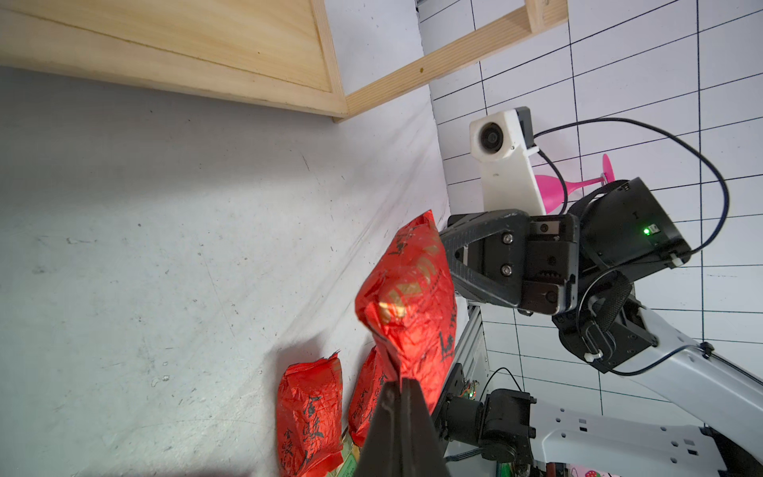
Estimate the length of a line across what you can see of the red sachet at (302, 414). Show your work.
Actual size ≈ 5.2 cm
Opposite edges: (276, 415), (341, 414)
Size in the image = √((341 − 276)² + (415 − 414)²) = 65 px
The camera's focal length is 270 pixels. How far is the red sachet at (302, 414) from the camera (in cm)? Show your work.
Distance from the camera = focal length × actual size ÷ size in the image = 270 × 5.2 ÷ 65 = 21.6 cm
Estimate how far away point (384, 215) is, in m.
0.381
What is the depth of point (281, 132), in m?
0.245
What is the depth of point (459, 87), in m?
0.589
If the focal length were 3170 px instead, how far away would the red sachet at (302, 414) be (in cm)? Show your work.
Distance from the camera = focal length × actual size ÷ size in the image = 3170 × 5.2 ÷ 65 = 253.6 cm
